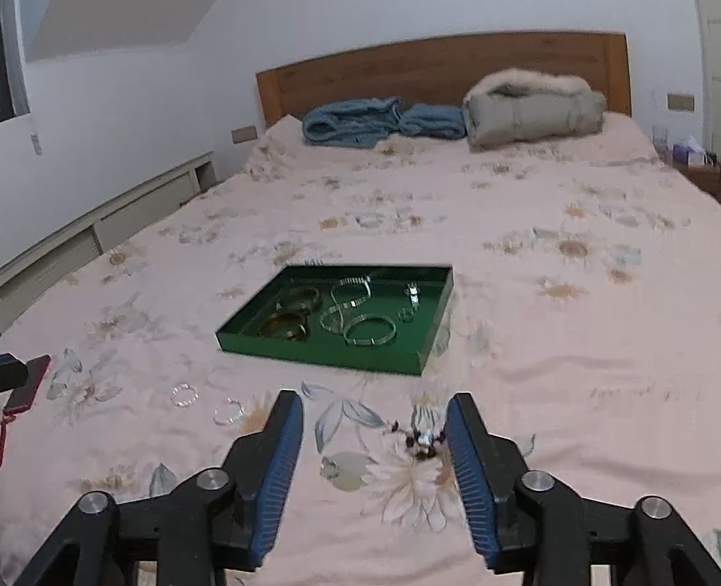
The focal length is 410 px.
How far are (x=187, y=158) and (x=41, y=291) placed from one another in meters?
1.155

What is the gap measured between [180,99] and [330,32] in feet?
3.006

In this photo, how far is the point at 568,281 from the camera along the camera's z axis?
22.29 inches

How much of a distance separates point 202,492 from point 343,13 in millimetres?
2176

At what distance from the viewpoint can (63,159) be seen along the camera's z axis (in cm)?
133.6

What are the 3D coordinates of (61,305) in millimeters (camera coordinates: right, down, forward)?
(-731, 28, 813)

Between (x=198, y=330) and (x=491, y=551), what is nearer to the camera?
(x=491, y=551)

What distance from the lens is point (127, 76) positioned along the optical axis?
1.597 m

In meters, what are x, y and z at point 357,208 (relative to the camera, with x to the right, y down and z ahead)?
(-0.009, -0.218, 1.047)

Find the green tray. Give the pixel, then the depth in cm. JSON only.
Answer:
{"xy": [325, 353], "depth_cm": 49.9}

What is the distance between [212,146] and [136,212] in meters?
0.727

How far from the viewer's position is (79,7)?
107.5cm

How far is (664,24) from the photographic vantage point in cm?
124.0

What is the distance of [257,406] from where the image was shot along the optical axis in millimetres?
461

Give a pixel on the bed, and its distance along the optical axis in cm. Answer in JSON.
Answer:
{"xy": [598, 407], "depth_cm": 35.4}

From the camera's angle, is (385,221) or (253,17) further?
(253,17)

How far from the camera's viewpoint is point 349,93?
186.5 centimetres

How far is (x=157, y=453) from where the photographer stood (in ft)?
1.360

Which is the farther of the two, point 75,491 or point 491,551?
point 75,491
